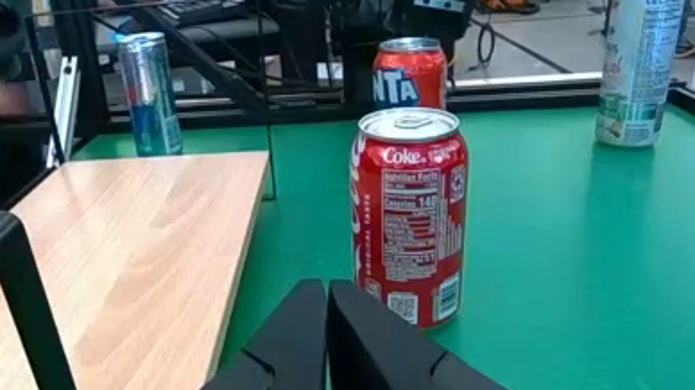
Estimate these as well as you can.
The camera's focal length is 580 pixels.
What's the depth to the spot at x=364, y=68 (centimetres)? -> Approximately 73.2 centimetres
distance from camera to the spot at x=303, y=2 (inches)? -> Approximately 22.1 inches
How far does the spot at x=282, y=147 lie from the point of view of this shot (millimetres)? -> Approximately 686 millimetres
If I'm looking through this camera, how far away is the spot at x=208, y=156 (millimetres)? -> Approximately 522 millimetres
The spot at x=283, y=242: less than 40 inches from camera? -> Yes
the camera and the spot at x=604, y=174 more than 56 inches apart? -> No
